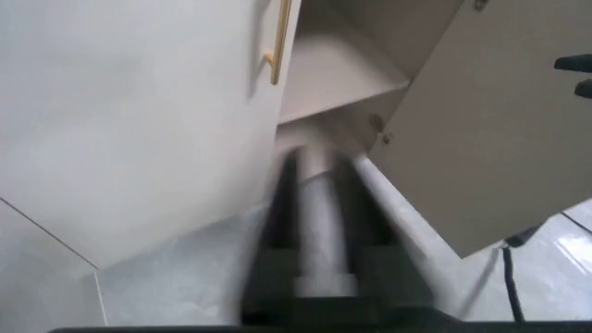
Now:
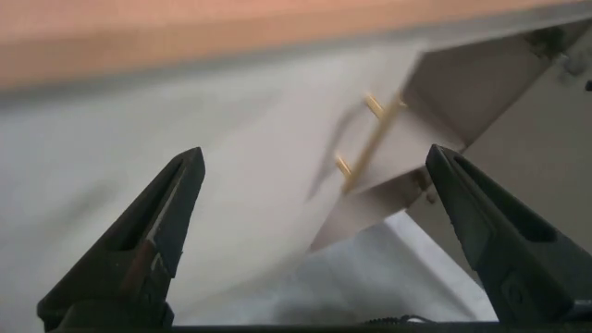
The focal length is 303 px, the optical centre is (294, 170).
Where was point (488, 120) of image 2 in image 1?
[425, 54]
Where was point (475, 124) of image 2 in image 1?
[415, 60]
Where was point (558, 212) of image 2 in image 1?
[482, 131]
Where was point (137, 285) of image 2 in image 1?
on the gripper
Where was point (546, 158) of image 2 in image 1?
[469, 81]
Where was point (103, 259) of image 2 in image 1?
on the gripper
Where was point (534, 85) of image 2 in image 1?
[455, 15]
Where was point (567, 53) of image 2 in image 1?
out of view
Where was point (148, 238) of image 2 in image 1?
on the gripper
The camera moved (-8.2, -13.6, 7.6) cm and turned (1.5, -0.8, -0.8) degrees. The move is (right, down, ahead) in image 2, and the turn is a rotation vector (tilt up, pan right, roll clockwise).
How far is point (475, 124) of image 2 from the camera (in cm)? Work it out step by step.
Same point in image 1: (415, 60)
Lens distortion: small
With the camera's turn undone = (415, 60) rotated by (-1.5, 0.8, 0.8) degrees = (420, 70)
Disparity in x = 420 - 475 = -55 px
Pixels from centre = 420 - 294 = 126 px
Depth = (focal length · move right - pixels from centre · move ahead) / disparity = (303 · (-8.2) - 126 · 7.6) / (-55) = (-2484.6 - 957.6) / (-55) = -3442.2 / (-55) = 62.6 cm
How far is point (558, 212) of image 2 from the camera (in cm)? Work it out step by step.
Same point in image 1: (482, 131)
Lens distortion: small
With the camera's turn undone = (482, 131) rotated by (-1.5, 0.8, 0.8) degrees = (488, 141)
Disparity in y = 141 - 212 = -71 px
Pixels from centre = 141 - 170 = -29 px
Depth = (focal length · move down - pixels from centre · move ahead) / disparity = (303 · (-13.6) - (-29) · 7.6) / (-71) = (-4120.8 - (-220.4)) / (-71) = -3900.4 / (-71) = 54.9 cm
